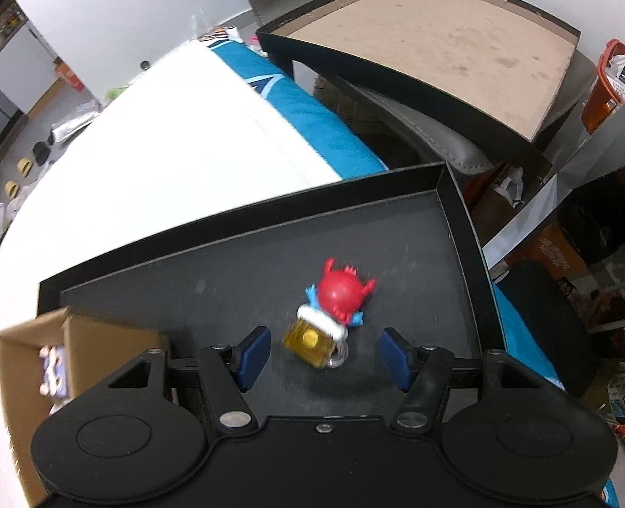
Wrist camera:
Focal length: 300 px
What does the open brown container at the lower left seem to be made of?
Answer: Brown cardboard
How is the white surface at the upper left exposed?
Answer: It is overexposed, so it looks almost pure white with little detail.
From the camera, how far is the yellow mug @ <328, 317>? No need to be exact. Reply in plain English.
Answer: Estimated at 17 cm.
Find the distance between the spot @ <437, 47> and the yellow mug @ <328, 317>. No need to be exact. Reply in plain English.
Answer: Looks like 34 cm.
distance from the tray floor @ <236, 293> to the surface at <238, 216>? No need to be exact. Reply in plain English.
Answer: 5 cm or so.
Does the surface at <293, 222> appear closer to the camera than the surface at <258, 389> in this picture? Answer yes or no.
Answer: No.
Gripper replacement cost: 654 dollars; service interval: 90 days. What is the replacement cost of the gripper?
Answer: The gripper replacement cost is 654 dollars.
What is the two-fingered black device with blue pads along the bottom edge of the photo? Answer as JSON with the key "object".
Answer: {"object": "robot gripper"}
